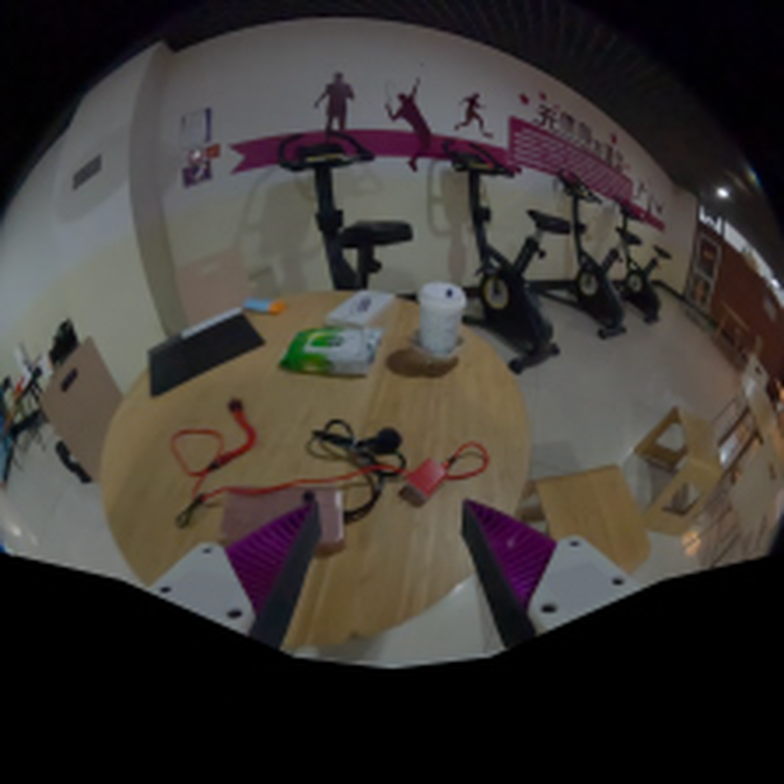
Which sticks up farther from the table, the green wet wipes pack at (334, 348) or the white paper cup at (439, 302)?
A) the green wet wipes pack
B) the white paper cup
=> B
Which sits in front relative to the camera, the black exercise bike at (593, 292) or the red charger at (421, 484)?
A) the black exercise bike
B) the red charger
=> B
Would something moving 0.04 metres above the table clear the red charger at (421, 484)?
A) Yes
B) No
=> A
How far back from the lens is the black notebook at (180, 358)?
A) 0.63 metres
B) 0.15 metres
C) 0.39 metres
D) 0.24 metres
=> A
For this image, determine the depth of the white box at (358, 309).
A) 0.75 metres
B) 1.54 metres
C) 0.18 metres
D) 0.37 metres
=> A
